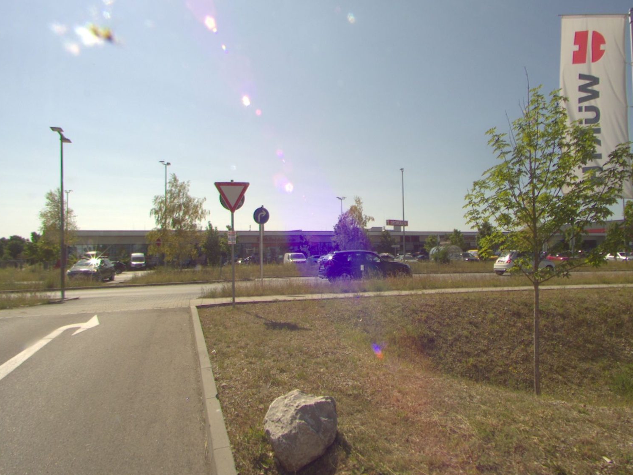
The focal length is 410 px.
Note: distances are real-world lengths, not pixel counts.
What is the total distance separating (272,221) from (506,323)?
8374 mm

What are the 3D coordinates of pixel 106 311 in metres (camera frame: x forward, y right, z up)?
(9.74, -4.88, -1.65)

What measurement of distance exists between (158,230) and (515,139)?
30.8m

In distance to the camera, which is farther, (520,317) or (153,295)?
(153,295)

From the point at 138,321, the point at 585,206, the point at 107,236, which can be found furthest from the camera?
the point at 107,236

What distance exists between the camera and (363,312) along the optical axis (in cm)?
969

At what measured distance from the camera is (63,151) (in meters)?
20.1

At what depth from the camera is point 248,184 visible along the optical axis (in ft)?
33.3

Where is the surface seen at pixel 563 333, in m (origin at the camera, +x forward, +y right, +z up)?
(10.05, 6.07, -2.26)

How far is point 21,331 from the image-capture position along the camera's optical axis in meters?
7.37

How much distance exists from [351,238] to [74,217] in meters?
22.8

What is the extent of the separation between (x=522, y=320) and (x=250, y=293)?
805 centimetres

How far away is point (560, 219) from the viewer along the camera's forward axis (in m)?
6.49

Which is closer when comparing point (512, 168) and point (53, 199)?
point (512, 168)

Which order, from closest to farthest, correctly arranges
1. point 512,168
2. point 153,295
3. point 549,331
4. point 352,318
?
point 512,168 → point 352,318 → point 549,331 → point 153,295

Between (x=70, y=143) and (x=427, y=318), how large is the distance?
20.1 m

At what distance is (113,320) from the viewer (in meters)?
8.43

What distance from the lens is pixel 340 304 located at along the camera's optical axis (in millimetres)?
10277

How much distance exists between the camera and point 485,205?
7.79 meters

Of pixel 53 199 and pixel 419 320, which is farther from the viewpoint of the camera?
pixel 53 199

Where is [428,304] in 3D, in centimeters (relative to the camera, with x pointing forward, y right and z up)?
(1050, 287, -165)

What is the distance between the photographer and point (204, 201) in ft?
114

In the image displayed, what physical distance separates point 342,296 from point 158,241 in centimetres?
2398
